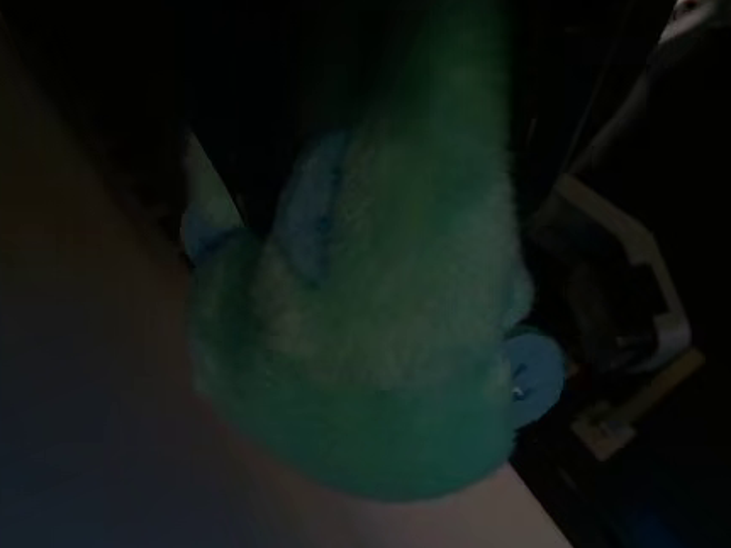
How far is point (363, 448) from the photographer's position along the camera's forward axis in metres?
0.090

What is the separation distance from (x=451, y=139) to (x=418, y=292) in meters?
0.017

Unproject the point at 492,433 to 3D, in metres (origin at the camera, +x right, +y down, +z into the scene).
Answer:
(0.017, 0.022, 0.091)

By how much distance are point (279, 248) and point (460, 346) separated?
2.4 cm

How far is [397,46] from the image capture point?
0.237 ft

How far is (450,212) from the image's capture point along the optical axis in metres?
0.073

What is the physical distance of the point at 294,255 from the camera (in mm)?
79

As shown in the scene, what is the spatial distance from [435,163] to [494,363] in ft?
0.088

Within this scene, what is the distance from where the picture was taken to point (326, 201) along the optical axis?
0.077 m

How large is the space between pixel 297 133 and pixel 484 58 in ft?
0.071

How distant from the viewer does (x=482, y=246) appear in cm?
7.5

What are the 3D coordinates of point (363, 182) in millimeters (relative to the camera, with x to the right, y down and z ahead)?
(0, -10, 74)

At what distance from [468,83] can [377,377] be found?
3.4cm

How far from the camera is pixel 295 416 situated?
9.0cm

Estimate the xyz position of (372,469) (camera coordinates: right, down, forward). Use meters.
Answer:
(0.001, 0.027, 0.092)

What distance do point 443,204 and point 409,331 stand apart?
0.049 feet

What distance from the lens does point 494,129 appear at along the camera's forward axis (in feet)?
0.243

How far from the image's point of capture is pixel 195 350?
97 mm
